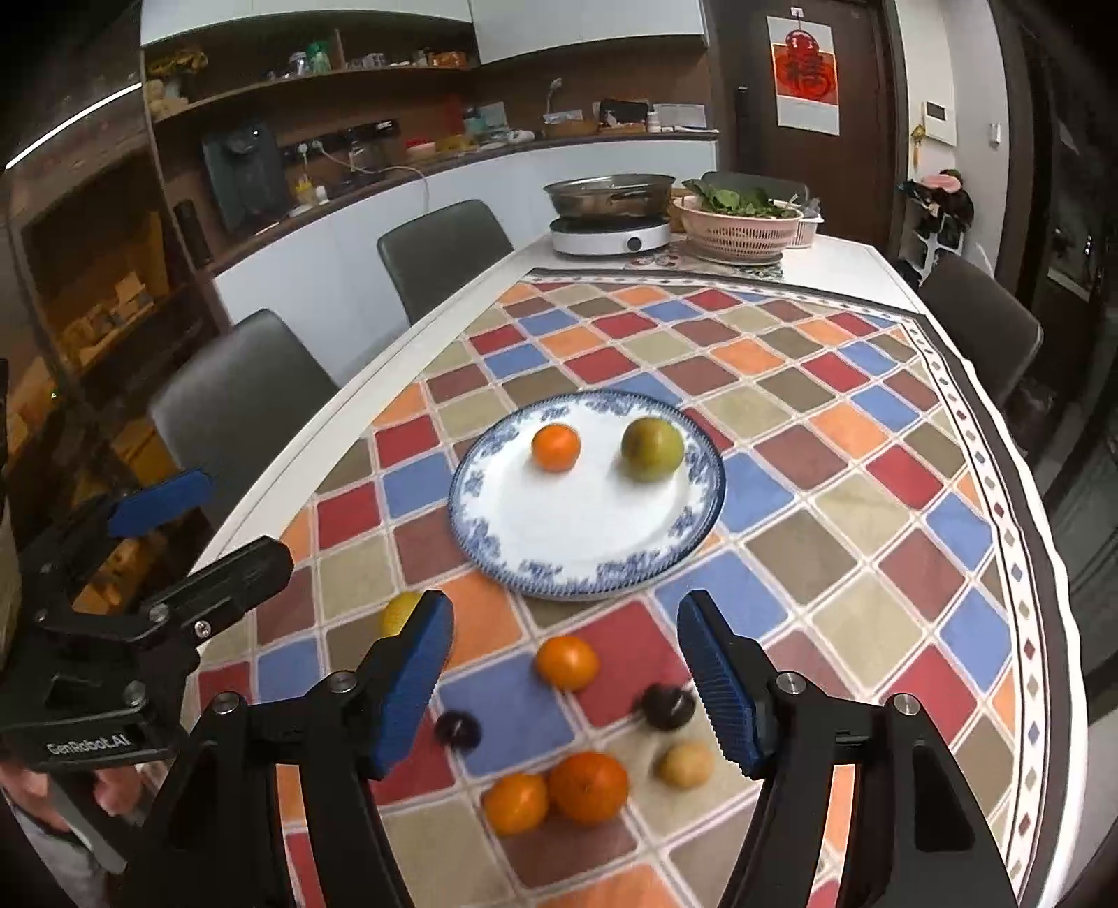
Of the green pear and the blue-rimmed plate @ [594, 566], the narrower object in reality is the green pear.
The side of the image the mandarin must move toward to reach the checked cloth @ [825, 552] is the right.
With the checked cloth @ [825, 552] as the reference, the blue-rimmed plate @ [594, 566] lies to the left in the picture.
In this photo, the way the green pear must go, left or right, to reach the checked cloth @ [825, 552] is right.
